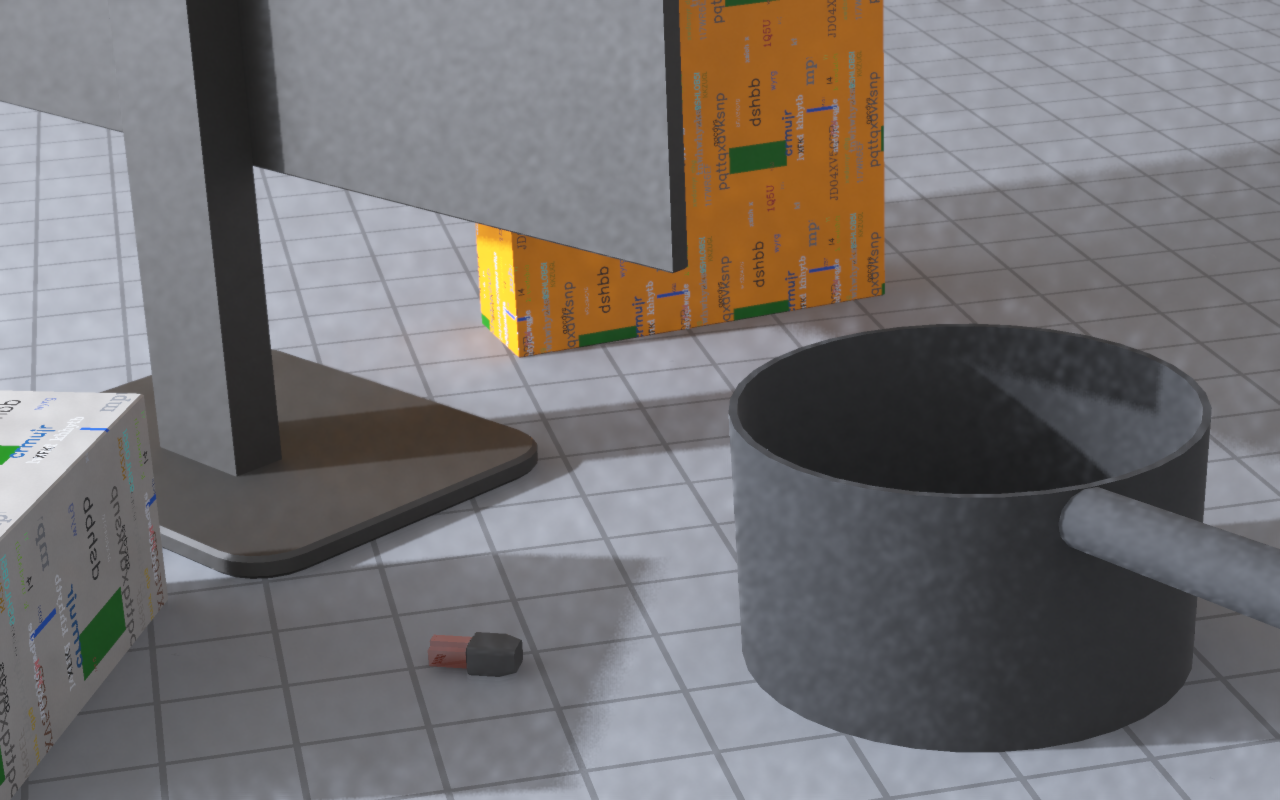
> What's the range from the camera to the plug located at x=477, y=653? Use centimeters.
~90.1 centimeters.
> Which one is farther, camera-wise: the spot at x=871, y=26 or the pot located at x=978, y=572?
The spot at x=871, y=26.
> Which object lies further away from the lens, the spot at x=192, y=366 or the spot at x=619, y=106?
The spot at x=192, y=366.
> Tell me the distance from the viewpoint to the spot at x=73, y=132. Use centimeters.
~167.5 centimeters.
